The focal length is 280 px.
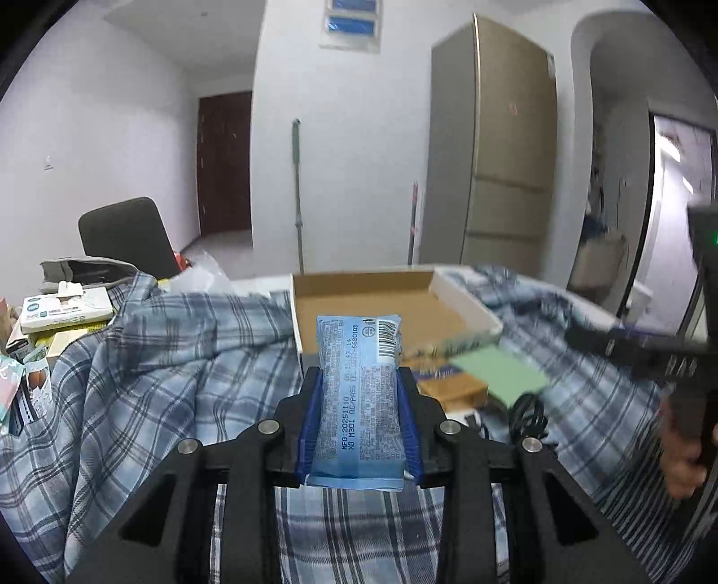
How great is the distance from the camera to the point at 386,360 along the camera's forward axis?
0.382ft

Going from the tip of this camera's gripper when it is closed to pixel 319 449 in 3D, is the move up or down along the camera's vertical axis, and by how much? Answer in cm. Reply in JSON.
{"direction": "down", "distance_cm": 2.0}

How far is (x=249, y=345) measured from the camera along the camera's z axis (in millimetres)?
294

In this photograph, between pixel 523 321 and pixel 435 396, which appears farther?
pixel 523 321

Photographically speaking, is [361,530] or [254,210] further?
[254,210]

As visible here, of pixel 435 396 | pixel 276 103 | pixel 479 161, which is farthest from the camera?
pixel 276 103

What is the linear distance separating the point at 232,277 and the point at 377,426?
2.569 m

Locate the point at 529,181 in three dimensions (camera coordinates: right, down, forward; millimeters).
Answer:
(790, -564, 1008)

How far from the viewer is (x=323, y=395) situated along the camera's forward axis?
4.20 inches

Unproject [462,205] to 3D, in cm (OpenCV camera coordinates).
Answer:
(45.7, -43.0, 109.7)

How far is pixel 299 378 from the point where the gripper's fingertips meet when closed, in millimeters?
160

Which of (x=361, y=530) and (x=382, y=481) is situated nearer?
(x=382, y=481)

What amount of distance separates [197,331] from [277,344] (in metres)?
0.097

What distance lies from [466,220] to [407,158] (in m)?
0.536

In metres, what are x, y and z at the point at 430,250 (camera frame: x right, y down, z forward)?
(0.395, -0.290, 1.465)

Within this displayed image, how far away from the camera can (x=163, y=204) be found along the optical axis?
232.6 centimetres

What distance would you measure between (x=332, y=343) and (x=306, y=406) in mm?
38

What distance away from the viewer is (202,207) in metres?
3.402

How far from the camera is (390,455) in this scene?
92 millimetres

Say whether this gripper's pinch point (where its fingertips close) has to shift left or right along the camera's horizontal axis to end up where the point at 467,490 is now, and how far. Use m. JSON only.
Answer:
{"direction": "right", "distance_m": 0.026}

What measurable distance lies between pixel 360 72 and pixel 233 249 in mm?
2582

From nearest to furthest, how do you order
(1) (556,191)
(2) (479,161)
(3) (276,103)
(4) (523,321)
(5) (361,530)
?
(5) (361,530), (4) (523,321), (2) (479,161), (3) (276,103), (1) (556,191)

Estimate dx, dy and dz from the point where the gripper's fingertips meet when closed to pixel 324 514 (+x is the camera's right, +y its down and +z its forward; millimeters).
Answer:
(-23, 108, 15)

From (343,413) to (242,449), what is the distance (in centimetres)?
4.6

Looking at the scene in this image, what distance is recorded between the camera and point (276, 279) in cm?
50.4

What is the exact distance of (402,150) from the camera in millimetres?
1317

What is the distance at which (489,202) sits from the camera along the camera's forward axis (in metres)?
1.028
